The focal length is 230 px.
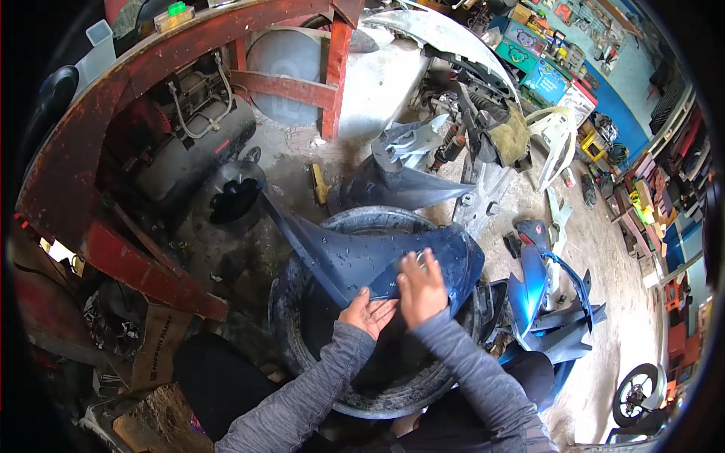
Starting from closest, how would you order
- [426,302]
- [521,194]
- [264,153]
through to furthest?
[426,302]
[264,153]
[521,194]

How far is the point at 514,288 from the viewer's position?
2.210 ft

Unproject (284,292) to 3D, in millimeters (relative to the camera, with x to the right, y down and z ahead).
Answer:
(-157, 112, 418)

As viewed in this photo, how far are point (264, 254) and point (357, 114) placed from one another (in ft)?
1.994

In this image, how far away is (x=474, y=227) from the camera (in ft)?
2.385

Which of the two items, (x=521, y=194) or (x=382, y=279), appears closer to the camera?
(x=382, y=279)

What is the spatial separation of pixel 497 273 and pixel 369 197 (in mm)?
608

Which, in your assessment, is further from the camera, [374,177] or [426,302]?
[374,177]

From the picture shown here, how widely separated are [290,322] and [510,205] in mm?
1113

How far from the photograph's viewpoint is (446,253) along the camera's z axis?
466 mm

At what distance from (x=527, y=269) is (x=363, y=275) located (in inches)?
25.61

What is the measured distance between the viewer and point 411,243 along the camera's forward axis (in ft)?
1.519

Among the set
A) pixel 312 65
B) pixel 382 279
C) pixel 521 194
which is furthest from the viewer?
pixel 521 194

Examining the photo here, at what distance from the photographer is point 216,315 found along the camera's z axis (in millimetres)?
466

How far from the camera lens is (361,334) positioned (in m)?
0.302

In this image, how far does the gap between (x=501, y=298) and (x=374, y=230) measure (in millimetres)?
553

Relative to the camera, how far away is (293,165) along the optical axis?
87.7cm

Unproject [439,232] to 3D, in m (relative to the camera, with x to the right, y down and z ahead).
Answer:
(0.162, -0.002, 0.501)

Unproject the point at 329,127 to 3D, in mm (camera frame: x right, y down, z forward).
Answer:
(-142, -409, 822)

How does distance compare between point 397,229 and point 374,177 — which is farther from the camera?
point 374,177

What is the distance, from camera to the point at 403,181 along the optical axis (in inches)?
25.24

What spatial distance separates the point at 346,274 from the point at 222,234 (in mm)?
597

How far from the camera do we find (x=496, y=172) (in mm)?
614
